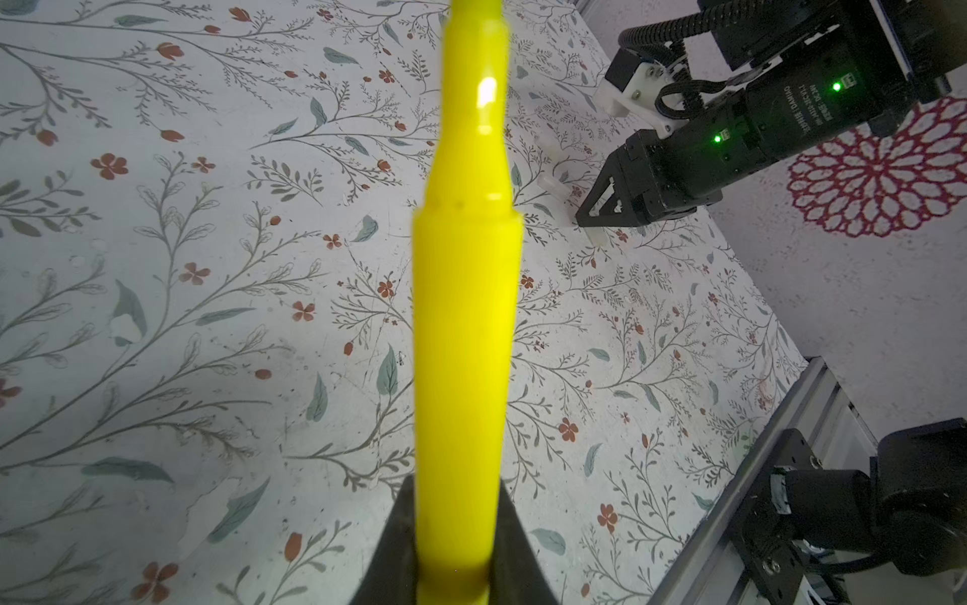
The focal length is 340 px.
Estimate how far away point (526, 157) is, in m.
0.391
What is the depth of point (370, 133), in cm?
30.1
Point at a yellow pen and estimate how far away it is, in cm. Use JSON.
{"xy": [465, 315], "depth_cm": 5.0}
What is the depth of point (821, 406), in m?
0.463
